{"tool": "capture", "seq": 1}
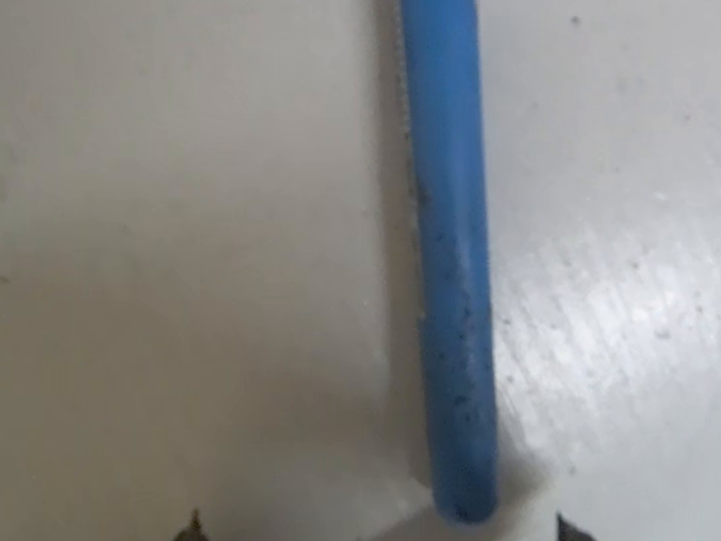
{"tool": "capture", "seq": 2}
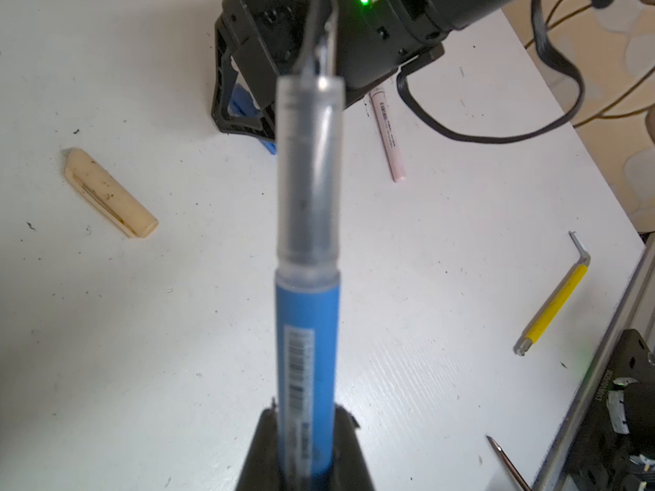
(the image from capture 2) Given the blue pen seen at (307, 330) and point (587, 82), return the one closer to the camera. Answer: the blue pen seen at (307, 330)
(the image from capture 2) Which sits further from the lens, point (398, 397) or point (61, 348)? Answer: point (398, 397)
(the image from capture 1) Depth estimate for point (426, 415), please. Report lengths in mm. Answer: 101 millimetres
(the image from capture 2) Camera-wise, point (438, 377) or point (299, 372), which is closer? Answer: point (299, 372)
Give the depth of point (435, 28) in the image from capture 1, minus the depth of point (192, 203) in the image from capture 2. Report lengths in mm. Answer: -138 millimetres
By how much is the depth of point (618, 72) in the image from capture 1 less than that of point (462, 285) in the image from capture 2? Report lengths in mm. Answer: 226 millimetres
